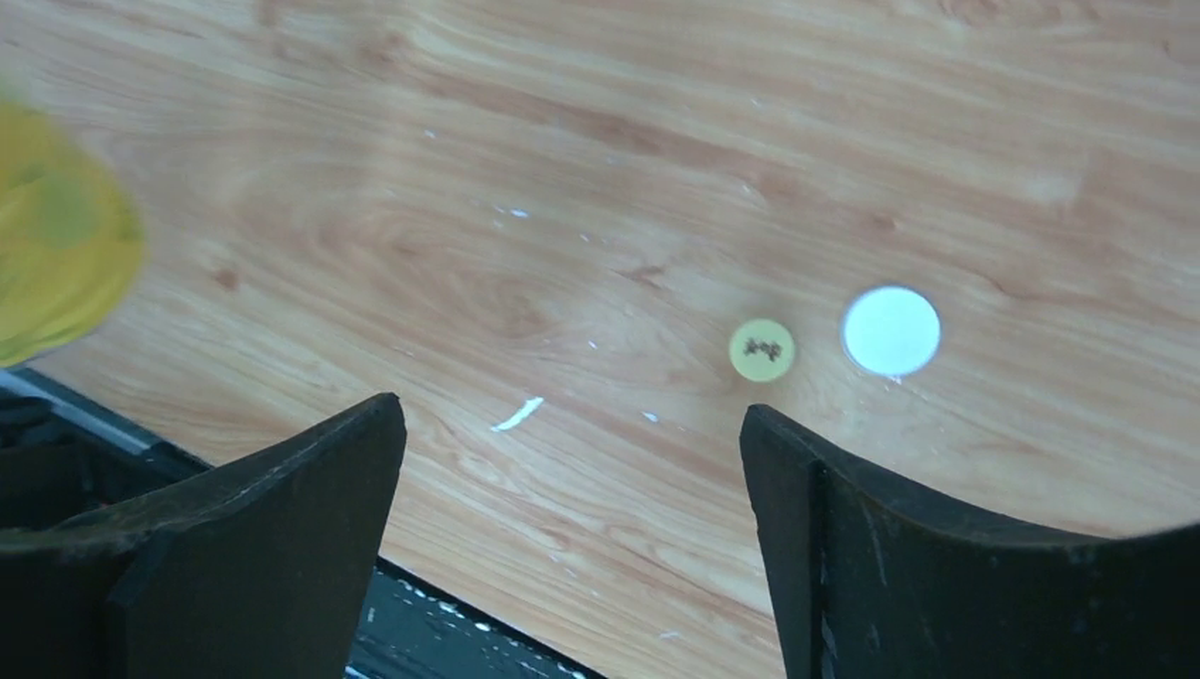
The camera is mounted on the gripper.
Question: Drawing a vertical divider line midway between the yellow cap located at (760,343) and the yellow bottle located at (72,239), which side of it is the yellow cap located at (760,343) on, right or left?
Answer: Right.

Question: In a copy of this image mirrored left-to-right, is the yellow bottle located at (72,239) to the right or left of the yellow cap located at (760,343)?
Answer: Right.

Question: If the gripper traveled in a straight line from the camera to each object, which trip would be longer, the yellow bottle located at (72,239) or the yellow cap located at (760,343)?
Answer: The yellow cap.

